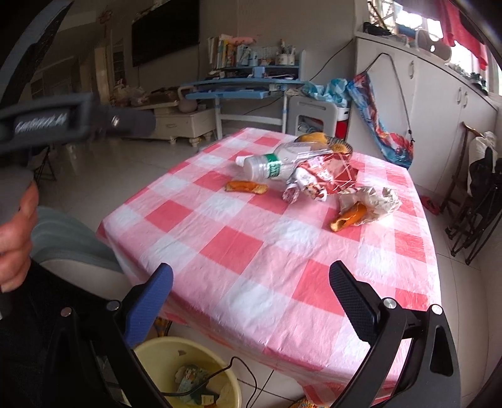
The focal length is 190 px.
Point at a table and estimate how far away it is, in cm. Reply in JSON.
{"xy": [251, 250], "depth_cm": 21.7}
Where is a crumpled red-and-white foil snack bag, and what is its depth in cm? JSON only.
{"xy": [320, 178], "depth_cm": 27.4}
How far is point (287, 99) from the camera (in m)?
1.14
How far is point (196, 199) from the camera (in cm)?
29.1
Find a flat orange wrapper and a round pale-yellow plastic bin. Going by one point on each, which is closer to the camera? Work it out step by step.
Flat orange wrapper: pixel (246, 187), depth ~ 30.0 cm
Round pale-yellow plastic bin: pixel (176, 361), depth ~ 33.4 cm
Comparison: 30.0 < 33.4
Closer to the camera: flat orange wrapper
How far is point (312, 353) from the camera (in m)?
0.12
